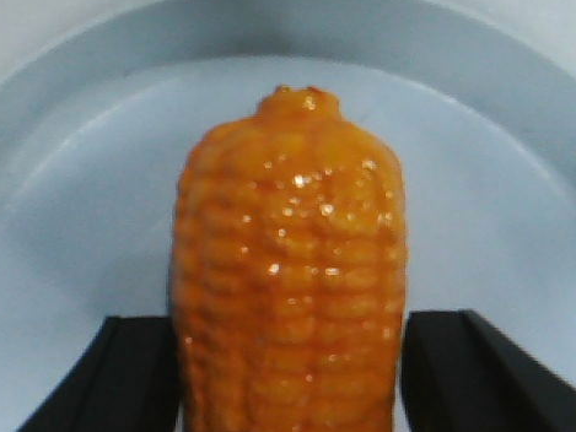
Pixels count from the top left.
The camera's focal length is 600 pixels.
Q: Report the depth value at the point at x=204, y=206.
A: 10 cm
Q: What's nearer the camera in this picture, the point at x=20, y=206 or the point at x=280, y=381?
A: the point at x=280, y=381
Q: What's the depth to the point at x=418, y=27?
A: 13 cm
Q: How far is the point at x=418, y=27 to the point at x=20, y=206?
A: 9 cm
